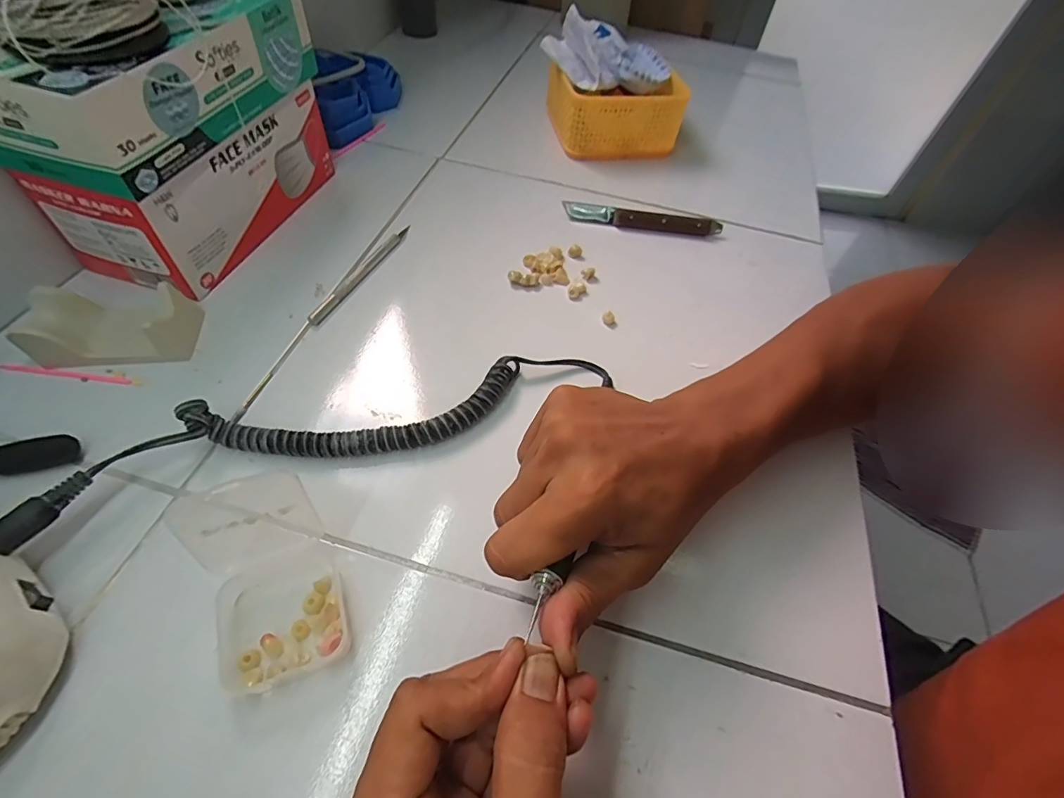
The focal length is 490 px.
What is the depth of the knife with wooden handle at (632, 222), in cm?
47.5
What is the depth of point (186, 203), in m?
0.348
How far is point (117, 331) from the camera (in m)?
0.316
